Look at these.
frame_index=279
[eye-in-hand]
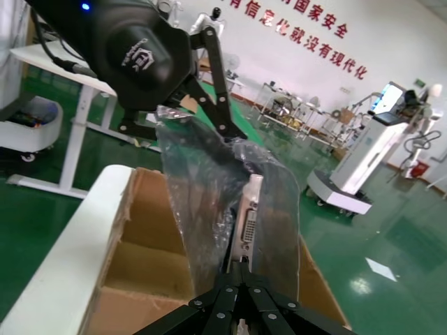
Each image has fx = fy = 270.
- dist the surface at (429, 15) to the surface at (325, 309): 27.9 ft
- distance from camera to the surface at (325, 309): 1.3 ft
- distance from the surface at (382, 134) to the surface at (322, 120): 13.1 ft
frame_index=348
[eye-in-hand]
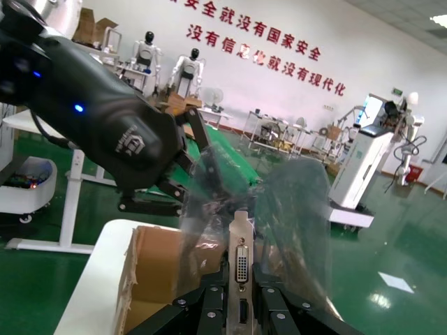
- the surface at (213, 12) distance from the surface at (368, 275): 19.6 ft
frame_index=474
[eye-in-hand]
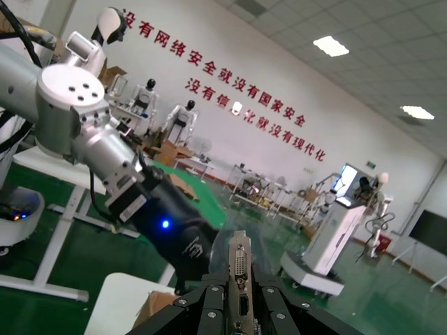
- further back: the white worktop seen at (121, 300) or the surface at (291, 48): the surface at (291, 48)
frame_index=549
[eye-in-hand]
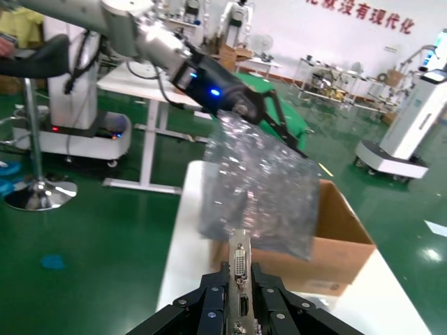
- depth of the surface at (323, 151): 11.3 ft
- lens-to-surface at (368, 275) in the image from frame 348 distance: 7.9 ft
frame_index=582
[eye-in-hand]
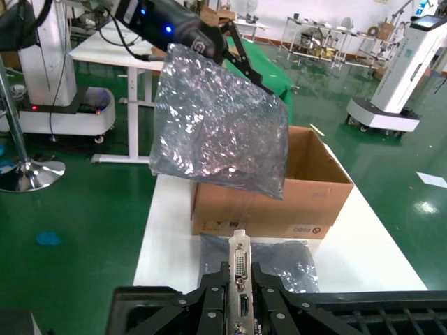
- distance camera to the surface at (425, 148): 10.3 ft
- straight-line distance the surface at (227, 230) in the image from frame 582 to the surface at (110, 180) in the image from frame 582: 4.4 ft
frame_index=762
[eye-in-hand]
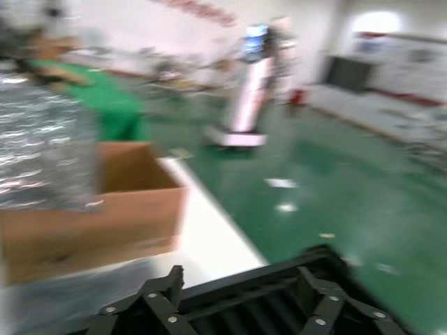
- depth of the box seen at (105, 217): 1.6 ft
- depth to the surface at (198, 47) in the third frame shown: 21.2 ft
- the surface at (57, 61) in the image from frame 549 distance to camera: 4.2 ft
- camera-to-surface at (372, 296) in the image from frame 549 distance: 2.1 ft
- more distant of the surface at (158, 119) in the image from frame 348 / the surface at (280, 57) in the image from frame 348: the surface at (280, 57) in the image from frame 348
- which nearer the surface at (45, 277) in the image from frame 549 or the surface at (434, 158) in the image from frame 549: the surface at (45, 277) in the image from frame 549
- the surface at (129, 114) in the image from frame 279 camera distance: 0.8 ft
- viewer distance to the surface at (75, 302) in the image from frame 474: 5.0 ft
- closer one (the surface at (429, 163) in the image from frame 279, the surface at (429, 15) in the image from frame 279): the surface at (429, 15) in the image from frame 279
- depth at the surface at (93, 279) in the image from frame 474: 5.8 ft
